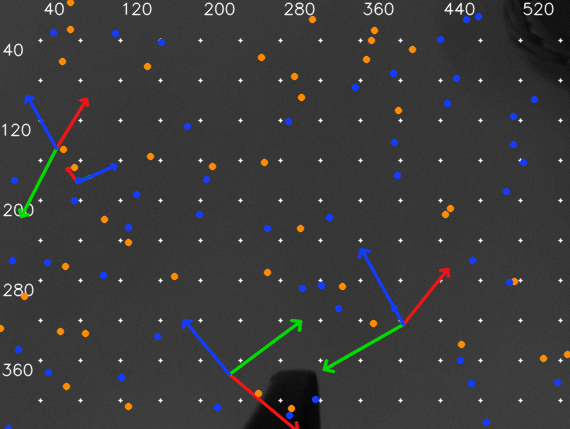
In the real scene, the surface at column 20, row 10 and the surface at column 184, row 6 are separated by 8 centimeters, point to point.
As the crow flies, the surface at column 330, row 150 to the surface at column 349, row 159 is 1 centimeter.
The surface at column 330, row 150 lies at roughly 39 centimeters from the camera.
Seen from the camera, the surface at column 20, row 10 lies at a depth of 43 centimeters.
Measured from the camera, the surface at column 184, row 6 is 42 centimeters away.
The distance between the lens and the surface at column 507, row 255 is 37 centimeters.
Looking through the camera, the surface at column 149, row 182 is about 40 centimeters away.
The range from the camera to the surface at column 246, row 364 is 37 centimeters.
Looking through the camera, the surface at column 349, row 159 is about 39 centimeters away.
